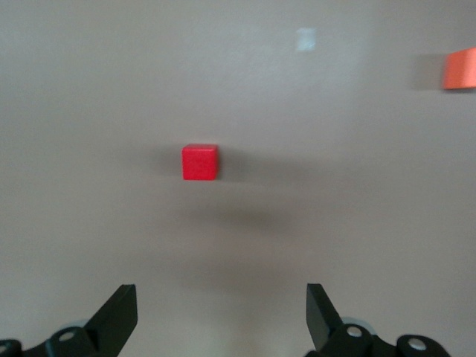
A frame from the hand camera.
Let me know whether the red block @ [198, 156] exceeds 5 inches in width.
nope
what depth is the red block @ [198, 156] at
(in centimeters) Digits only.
42.7
